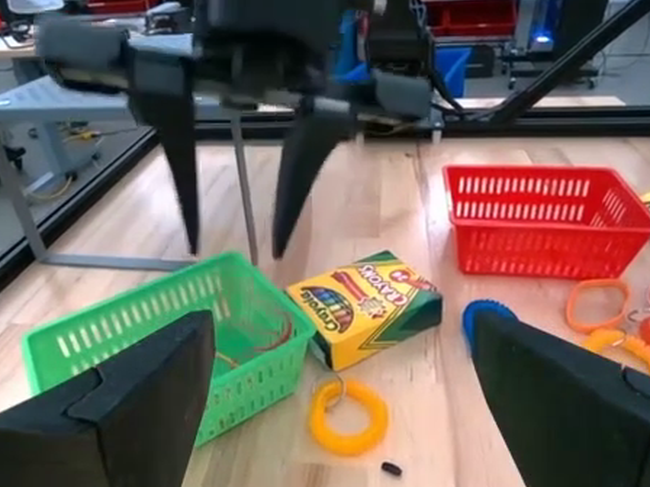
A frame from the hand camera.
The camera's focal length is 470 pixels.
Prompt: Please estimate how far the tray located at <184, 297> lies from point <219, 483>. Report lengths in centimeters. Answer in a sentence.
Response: Going straight from the tray located at <184, 297> to point <219, 483> covers 13.1cm.

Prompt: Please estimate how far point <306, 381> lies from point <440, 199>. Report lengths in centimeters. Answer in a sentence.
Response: Going straight from point <306, 381> to point <440, 199> covers 28.8cm.

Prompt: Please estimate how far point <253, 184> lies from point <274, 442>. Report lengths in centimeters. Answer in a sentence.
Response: Going straight from point <253, 184> to point <274, 442> covers 36.5cm.

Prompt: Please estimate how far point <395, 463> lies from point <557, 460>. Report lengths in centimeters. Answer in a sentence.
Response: Going straight from point <395, 463> to point <557, 460> covers 20.7cm.

